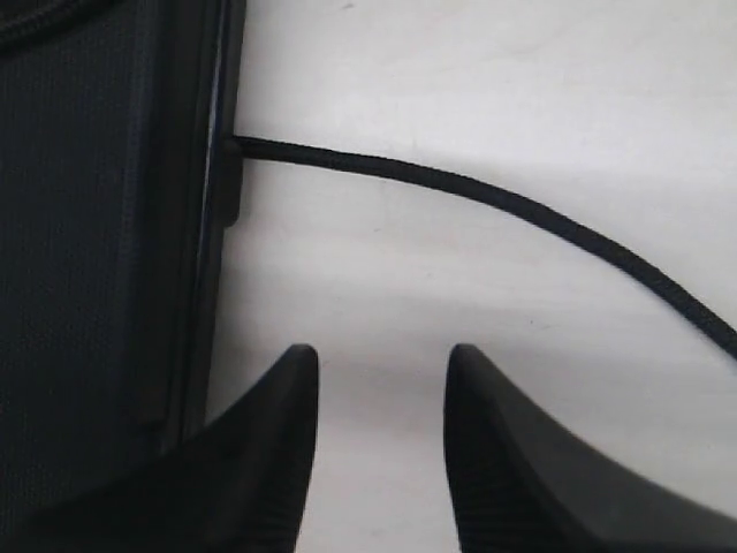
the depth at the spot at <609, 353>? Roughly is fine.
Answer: 0.19 meters.
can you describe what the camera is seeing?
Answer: a dark fabric item that looks like a case or bag fills the left side, lying on a pale surface. a thin black cord curves from its edge off to the right. two dark gripper fingers poke in from the bottom.
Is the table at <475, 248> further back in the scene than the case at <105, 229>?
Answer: Yes.
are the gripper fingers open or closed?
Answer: open, with a gap between them
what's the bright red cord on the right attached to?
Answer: the cord is actually black, and it runs to the edge of the dark fabric item on the left.
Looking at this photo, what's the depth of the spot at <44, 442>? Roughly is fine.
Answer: 0.16 meters.
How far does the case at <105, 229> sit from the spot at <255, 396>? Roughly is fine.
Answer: 0.09 meters.
